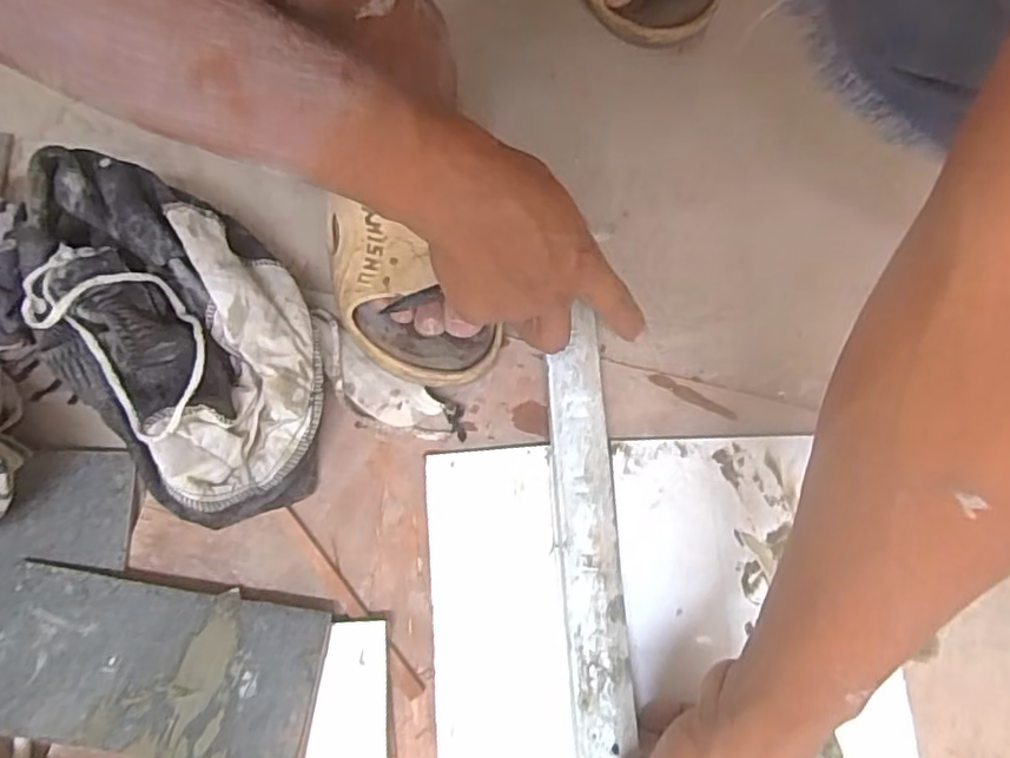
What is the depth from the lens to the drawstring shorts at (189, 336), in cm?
42.8
